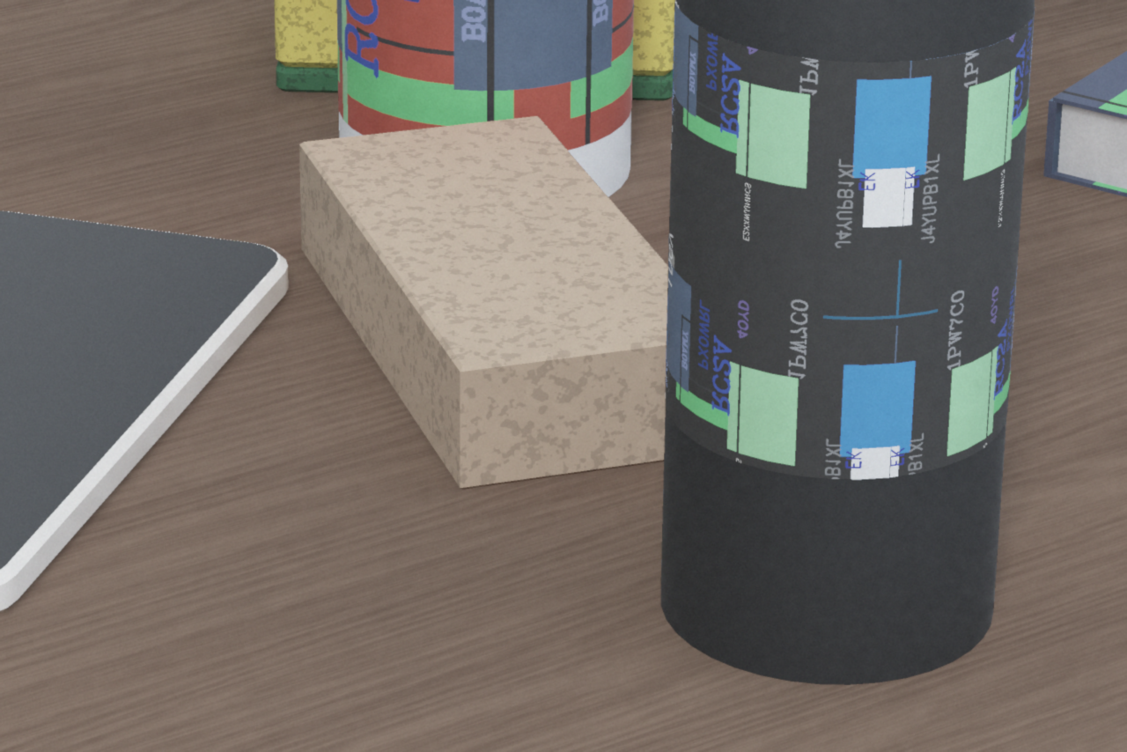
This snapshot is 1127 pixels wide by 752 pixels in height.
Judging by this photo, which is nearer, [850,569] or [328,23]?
[850,569]

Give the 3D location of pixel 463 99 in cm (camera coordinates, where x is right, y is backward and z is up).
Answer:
(-2.2, -83.6, 6.0)

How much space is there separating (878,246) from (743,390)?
0.036 meters

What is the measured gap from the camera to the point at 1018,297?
2.675 ft

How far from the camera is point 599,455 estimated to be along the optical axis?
73.7cm

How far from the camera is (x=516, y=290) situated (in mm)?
752

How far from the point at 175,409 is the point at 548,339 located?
7.8 cm

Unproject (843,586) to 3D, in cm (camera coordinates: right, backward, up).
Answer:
(4.8, -65.8, -3.6)

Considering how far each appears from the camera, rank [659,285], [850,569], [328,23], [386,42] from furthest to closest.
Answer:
1. [328,23]
2. [386,42]
3. [659,285]
4. [850,569]

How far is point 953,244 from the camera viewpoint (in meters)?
0.636

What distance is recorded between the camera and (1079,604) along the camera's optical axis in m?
0.693

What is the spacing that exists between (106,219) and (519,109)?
0.094 meters

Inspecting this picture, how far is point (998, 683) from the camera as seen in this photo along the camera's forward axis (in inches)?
26.27

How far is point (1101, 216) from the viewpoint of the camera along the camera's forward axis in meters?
0.856

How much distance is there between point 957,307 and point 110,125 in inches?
12.30

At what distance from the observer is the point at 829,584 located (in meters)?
0.658

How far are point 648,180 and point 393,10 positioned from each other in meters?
0.076

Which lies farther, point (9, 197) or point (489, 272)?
point (9, 197)

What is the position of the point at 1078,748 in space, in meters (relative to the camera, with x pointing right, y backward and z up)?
(0.087, -0.648, -0.063)

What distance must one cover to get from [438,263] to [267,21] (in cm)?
21.6

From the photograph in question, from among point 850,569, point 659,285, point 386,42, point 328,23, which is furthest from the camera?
point 328,23

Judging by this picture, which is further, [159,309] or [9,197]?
[9,197]

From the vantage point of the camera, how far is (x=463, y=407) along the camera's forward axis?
0.723m
